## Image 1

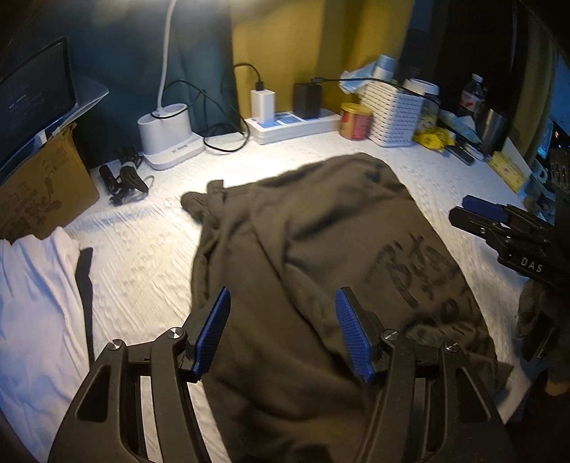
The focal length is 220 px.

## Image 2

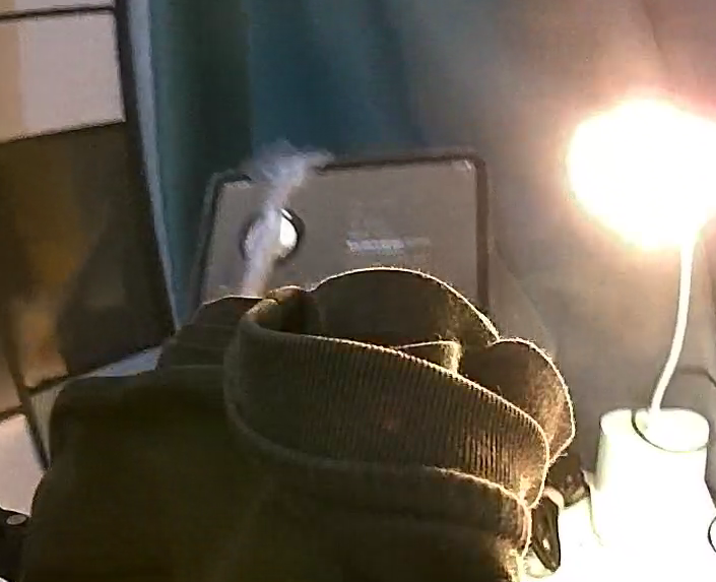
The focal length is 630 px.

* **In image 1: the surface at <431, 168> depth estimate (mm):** 328
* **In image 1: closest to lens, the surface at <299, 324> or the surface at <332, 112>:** surface at <299, 324>
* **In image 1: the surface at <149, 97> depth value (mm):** 253
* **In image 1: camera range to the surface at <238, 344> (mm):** 141
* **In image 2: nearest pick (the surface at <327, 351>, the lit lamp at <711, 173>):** surface at <327, 351>
